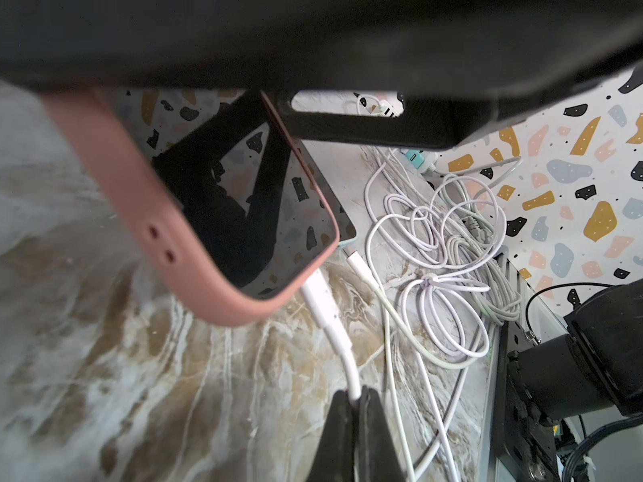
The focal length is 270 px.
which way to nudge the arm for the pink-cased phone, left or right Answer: left
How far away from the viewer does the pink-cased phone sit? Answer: 4.3 cm
